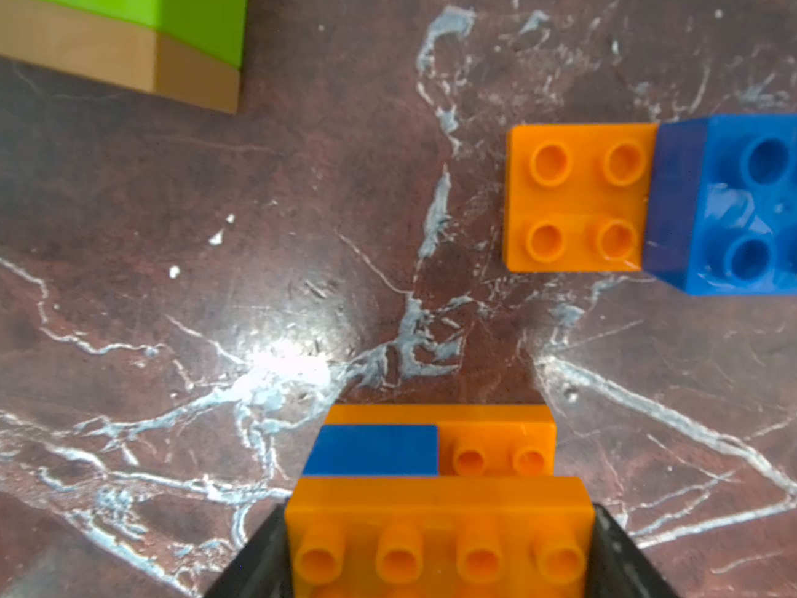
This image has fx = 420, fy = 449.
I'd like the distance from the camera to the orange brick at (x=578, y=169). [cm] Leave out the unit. 9.4
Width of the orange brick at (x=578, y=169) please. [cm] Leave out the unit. 3.3
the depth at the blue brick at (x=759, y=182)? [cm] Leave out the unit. 7.4
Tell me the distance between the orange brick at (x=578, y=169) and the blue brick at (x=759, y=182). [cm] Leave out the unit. 3.3
